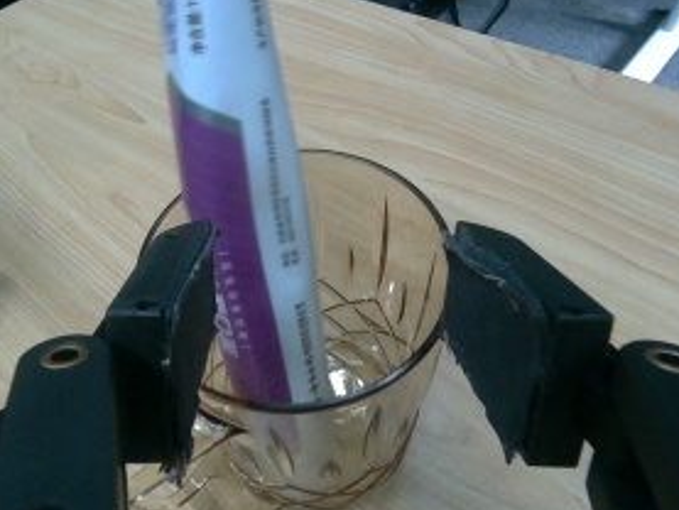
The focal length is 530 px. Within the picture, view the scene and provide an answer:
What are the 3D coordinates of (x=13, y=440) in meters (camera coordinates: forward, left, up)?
(0.051, 0.033, -0.019)

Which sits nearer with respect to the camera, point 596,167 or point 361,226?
point 361,226

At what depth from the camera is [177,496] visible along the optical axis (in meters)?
0.184

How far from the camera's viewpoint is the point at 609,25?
145.8cm

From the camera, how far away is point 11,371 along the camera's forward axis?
21.8 centimetres

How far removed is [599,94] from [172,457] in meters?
0.333

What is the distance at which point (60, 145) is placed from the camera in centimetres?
31.3

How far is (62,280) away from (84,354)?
21.2 centimetres

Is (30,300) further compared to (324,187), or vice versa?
(30,300)

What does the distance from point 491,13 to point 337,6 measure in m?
1.287

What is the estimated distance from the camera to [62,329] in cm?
23.2

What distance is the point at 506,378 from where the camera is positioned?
0.084m

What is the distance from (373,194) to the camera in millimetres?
165

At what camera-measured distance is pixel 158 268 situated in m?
0.081

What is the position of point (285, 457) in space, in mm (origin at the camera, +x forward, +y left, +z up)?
(140, 14, -53)

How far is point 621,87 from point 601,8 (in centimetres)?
141.6

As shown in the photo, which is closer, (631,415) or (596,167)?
(631,415)

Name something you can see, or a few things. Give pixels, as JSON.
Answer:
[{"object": "amber cut-glass tumbler", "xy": [337, 351]}]
